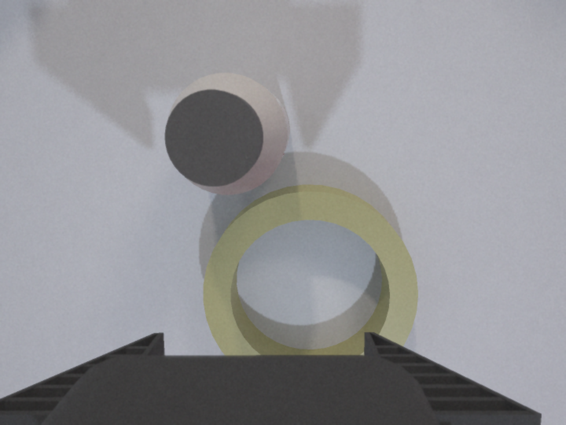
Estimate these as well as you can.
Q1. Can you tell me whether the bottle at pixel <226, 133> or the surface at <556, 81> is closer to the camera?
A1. the bottle at pixel <226, 133>

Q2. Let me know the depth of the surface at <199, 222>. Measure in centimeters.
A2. 26.4 cm

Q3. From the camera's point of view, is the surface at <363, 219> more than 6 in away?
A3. yes

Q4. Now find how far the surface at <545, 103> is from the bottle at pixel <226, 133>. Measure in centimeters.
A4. 17.1 cm

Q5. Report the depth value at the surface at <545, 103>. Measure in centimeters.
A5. 24.7 cm

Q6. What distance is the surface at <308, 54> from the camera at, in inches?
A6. 9.7 in

